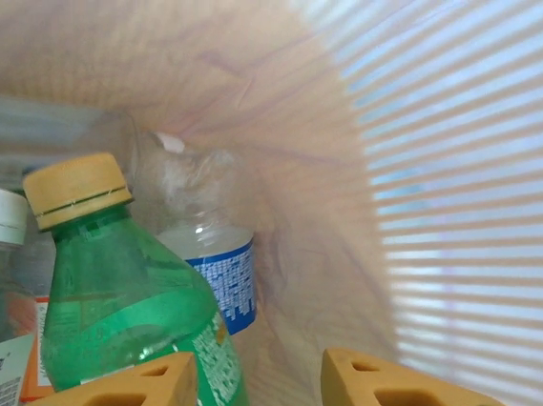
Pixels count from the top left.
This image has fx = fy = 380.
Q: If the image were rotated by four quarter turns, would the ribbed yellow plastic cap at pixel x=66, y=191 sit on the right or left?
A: left
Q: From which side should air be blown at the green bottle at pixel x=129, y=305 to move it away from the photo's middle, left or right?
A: right
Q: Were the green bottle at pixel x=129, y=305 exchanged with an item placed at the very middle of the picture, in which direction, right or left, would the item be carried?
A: left
